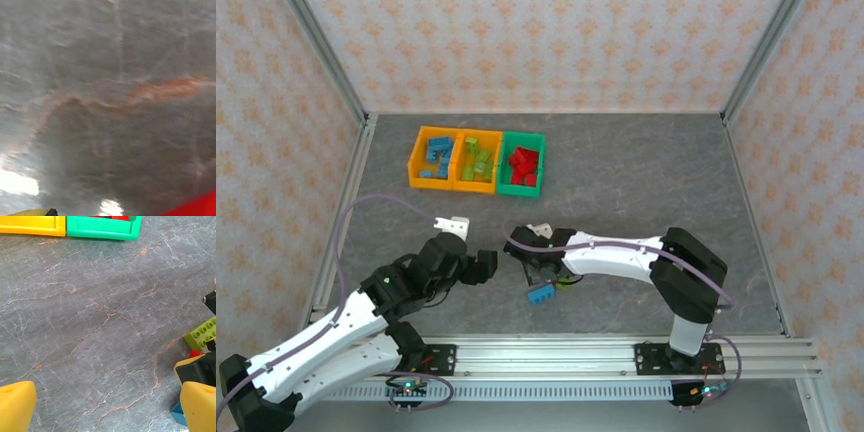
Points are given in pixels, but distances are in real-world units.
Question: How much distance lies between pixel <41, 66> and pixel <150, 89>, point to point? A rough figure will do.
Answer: 0.03 meters.

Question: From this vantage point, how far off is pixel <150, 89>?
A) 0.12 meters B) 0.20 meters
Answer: A) 0.12 meters

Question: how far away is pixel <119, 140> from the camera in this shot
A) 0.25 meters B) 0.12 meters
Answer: B) 0.12 meters

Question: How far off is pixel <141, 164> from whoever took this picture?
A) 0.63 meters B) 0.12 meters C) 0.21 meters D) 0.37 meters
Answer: B) 0.12 meters

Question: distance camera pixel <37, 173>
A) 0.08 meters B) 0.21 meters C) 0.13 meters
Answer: C) 0.13 meters

